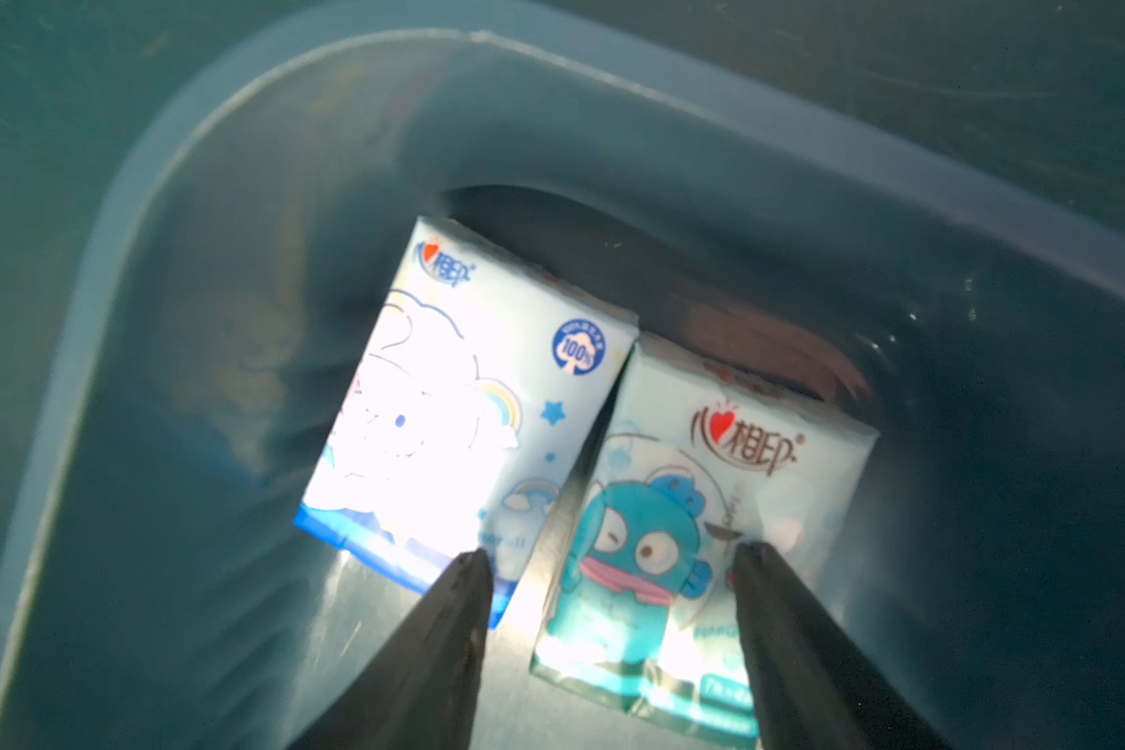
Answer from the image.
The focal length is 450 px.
Reading the picture downward from its upper edge, which comes last, the teal-figure packet at pixel (694, 524) or the white-figure packet at pixel (457, 407)? the teal-figure packet
Viewed upside down, would the white-figure packet at pixel (457, 407) look higher in the photo than the teal-figure packet at pixel (694, 524)? no
If the frame were rotated by two half-turns, where would the teal-figure packet at pixel (694, 524) sit relative to the white-figure packet at pixel (457, 407), left or right? right
